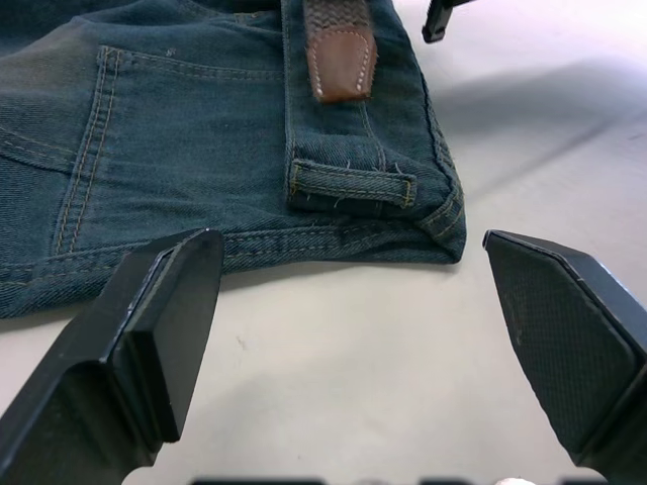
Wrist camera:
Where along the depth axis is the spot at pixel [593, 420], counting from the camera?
0.062m.
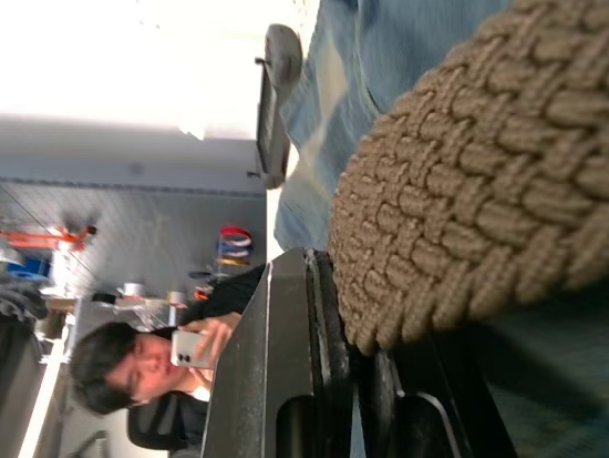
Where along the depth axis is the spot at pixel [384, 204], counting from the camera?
0.064m.
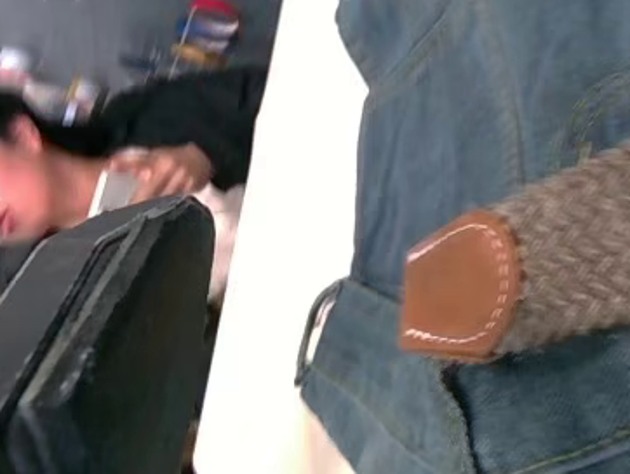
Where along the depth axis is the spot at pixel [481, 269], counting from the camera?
0.158m.
